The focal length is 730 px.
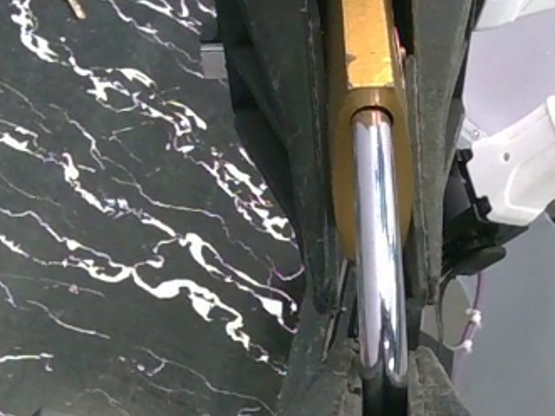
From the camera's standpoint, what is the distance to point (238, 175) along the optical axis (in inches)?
24.52

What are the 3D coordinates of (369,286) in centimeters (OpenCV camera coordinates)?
(1.6, 1.4, 12.6)

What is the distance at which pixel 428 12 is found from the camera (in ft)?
0.54

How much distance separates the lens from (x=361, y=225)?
132mm

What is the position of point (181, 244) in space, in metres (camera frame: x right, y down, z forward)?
(-0.068, 0.028, 0.555)

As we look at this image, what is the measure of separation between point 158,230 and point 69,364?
125mm

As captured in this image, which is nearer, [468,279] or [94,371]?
[94,371]

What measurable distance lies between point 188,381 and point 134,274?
0.08 m

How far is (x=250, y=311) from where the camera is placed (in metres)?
0.56

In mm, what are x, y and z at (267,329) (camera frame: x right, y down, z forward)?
(-6, 93, 559)

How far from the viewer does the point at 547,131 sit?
1.647 feet

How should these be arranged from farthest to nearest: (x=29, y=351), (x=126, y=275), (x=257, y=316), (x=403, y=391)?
(x=257, y=316), (x=126, y=275), (x=29, y=351), (x=403, y=391)

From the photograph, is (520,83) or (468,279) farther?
(520,83)

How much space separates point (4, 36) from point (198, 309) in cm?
23.7

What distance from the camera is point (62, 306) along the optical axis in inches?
18.90

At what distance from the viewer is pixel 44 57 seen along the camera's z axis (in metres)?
0.57

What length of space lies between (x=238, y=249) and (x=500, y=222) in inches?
8.12

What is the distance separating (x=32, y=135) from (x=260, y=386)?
0.770ft

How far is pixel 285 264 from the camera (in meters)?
0.60

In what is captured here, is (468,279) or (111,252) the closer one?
(111,252)

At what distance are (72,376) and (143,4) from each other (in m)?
0.34

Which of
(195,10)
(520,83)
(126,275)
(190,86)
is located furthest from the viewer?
(520,83)

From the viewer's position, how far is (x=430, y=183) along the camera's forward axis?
16.5 centimetres
